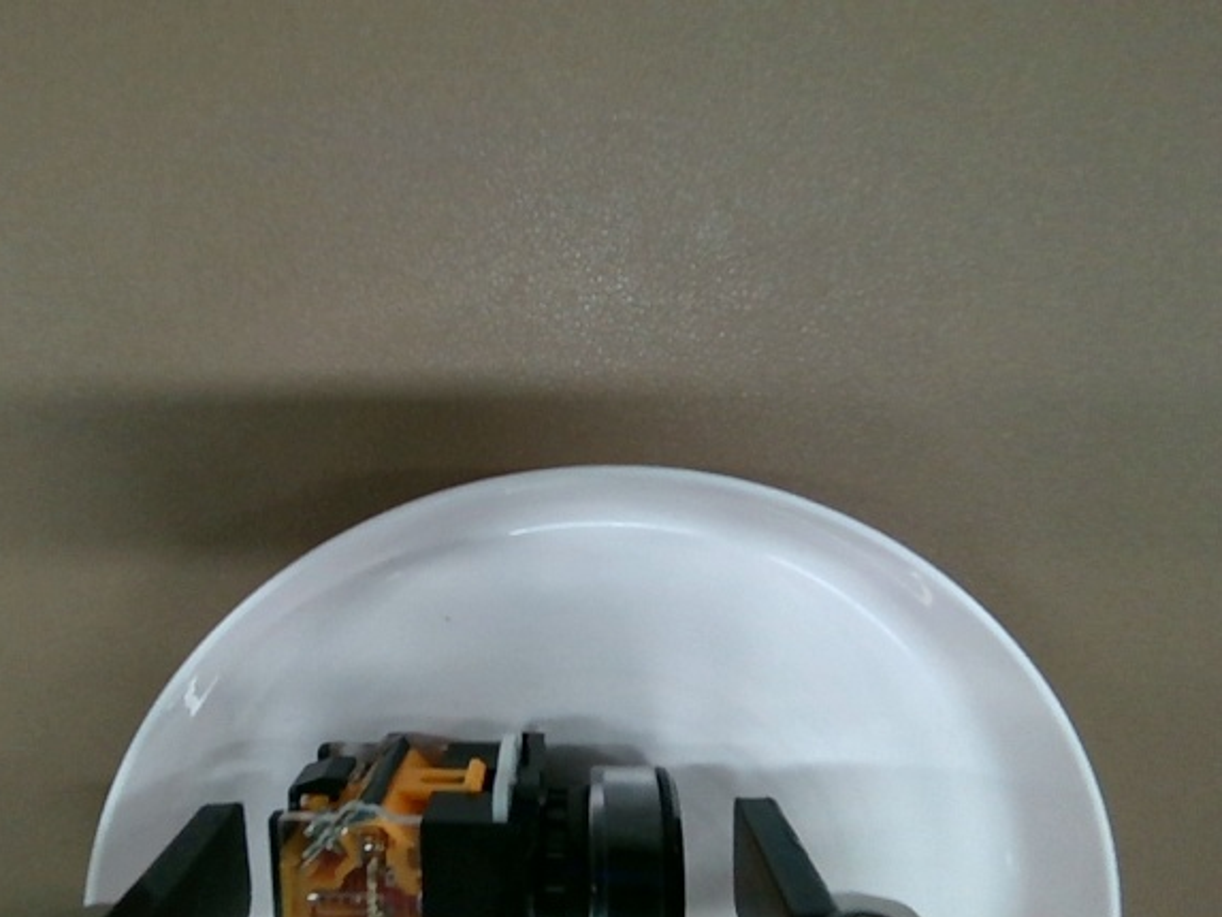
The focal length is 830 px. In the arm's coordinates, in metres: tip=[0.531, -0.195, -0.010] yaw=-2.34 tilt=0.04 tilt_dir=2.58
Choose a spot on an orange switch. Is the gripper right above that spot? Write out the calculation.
Orange switch: at (476, 864)
Going straight down, the gripper lands at: (490, 815)
Error right in the picture ≈ -0.001 m
Error up in the picture ≈ 0.009 m, after correcting for the viewing angle (in raw pixels, the point is below the landing spot)
Picture right, in the arm's axes = (cos(yaw), sin(yaw)) = (cos(-2.34), sin(-2.34)) = (-0.696, -0.718)
Picture up, in the arm's axes = (-sin(yaw), cos(yaw)) = (0.718, -0.696)
Move = error right × picture right + error up × picture up = -0.001 × (-0.696, -0.718) + 0.009 × (0.718, -0.696) = (0.007, -0.006) m
Goal = tip + move = (0.531, -0.195) + (0.007, -0.006) = (0.538, -0.201) m
Distance to move = √(0.007² + (-0.006)²) = 0.009 m
Lined up (within 0.02 m)? 0.009 < 0.02, so yes
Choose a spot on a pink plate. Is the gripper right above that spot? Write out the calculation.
Pink plate: at (709, 555)
Going straight down, the gripper lands at: (490, 815)
Error right in the picture ≈ 0.040 m
Error up in the picture ≈ 0.054 m
Picture right, in the arm's axes = (cos(yaw), sin(yaw)) = (cos(-2.34), sin(-2.34)) = (-0.696, -0.718)
Picture up, in the arm's axes = (-sin(yaw), cos(yaw)) = (0.718, -0.696)
Move = error right × picture right + error up × picture up = 0.040 × (-0.696, -0.718) + 0.054 × (0.718, -0.696) = (0.011, -0.066) m
Goal = tip + move = (0.531, -0.195) + (0.011, -0.066) = (0.542, -0.261) m
Distance to move = √(0.011² + (-0.066)²) = 0.067 m
Lined up (within 0.02 m)? 0.067 ≥ 0.02, so no
